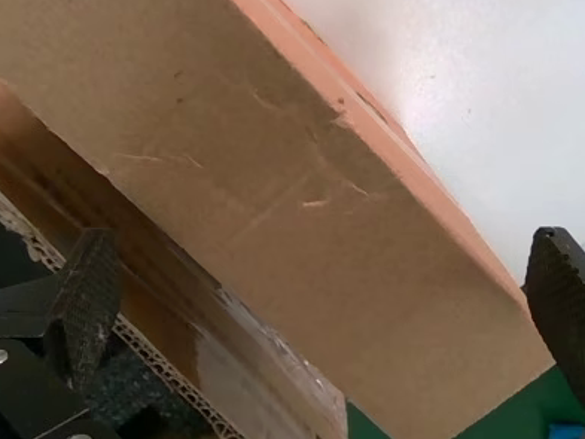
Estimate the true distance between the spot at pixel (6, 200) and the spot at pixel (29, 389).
95 mm
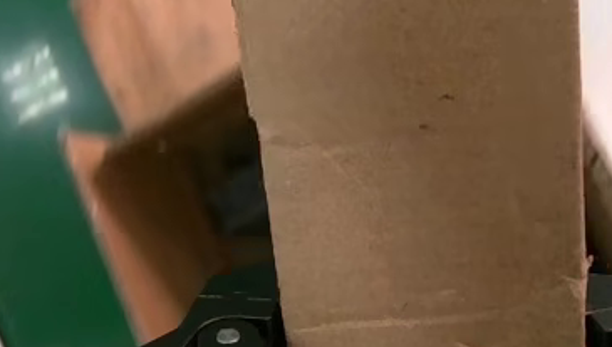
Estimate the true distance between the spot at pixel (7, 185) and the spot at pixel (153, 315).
1169 mm
